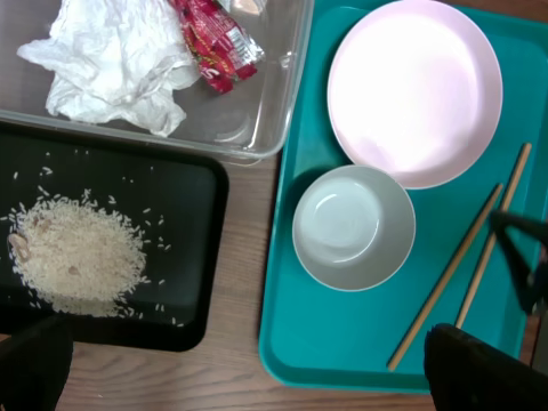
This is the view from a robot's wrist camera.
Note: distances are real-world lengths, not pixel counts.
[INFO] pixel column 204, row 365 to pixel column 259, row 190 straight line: 197 mm
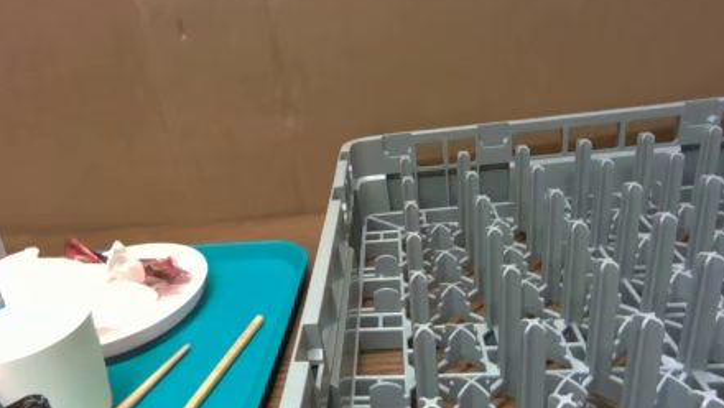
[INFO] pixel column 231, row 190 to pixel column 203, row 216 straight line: 57 mm
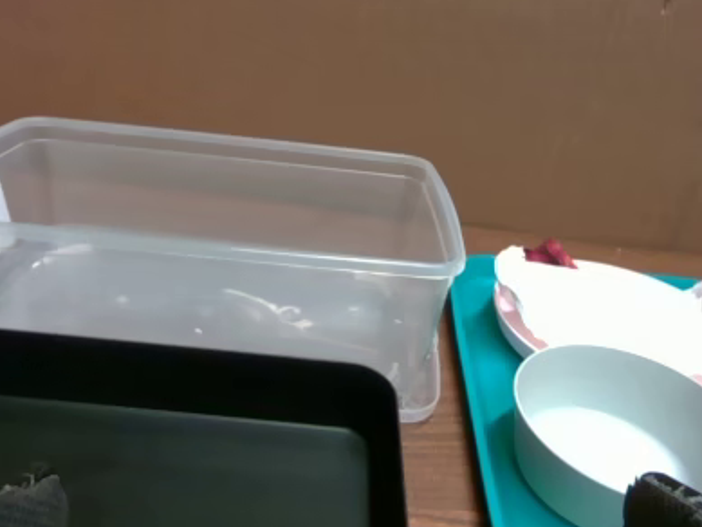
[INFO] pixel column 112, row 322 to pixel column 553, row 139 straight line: 449 mm
